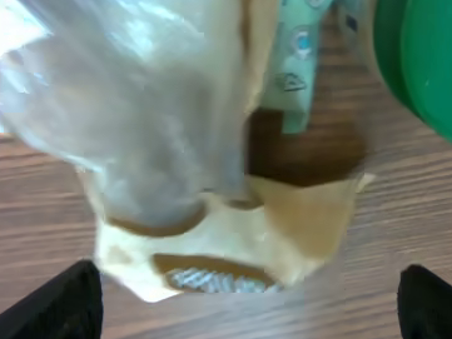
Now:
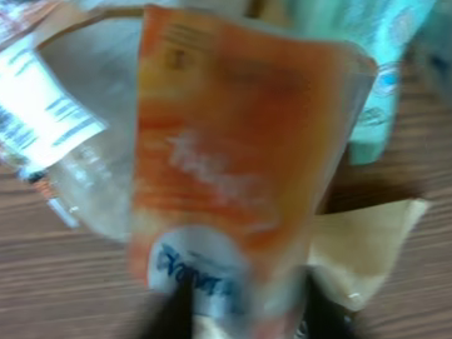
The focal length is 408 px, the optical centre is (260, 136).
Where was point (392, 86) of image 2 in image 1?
[309, 50]
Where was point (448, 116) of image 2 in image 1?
[382, 89]
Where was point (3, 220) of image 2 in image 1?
out of view
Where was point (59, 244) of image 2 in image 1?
out of view
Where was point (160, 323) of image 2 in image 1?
on the gripper
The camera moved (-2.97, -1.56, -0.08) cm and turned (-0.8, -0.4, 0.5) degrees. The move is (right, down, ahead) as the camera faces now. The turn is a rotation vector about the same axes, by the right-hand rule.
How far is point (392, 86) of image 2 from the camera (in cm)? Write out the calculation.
Same point in image 1: (309, 50)
Lens distortion: small
Without the rotation = (309, 50) rotated by (0.8, 0.4, -0.5) degrees = (311, 44)
Shift in x = 311 − 392 = -81 px
Pixels from centre = 311 − 260 = 51 px
Depth = (focal length × move right − pixels from centre × move ahead) / shift = (408 × (-2.97) − 51 × (-0.08)) / (-81) = (-1211.76 − (-4.08)) / (-81) = -1207.68 / (-81) = 14.9 cm
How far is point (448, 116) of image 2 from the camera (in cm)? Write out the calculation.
Same point in image 1: (382, 89)
Lens distortion: small
Without the rotation = (382, 89) rotated by (0.8, 0.4, -0.5) degrees = (385, 82)
Shift in x = 385 − 448 = -63 px
Pixels from centre = 385 − 260 = 125 px
Depth = (focal length × move right − pixels from centre × move ahead) / shift = (408 × (-2.97) − 125 × (-0.08)) / (-63) = (-1211.76 − (-10)) / (-63) = -1201.76 / (-63) = 19.1 cm
